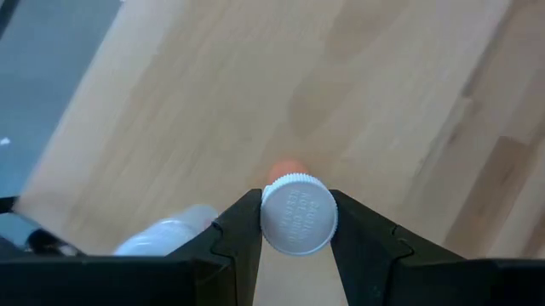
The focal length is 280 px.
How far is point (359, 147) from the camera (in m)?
0.150
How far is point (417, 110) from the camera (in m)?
0.148
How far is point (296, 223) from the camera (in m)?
0.089
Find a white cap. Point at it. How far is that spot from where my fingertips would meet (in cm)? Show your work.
Where the fingertips would meet: at (300, 203), depth ~ 11.0 cm
White cap: at (298, 201), depth ~ 8.9 cm
Ahead = object depth - fingertip depth = 8.9 - 11.0 = -2.1 cm
Right of the fingertips ~ -0.2 cm
Down from the fingertips ~ -0.4 cm
Distance = sqrt(ahead**2 + right**2 + down**2) = sqrt((-2.1)**2 + (-0.2)**2 + (-0.4)**2) = 2.1 cm
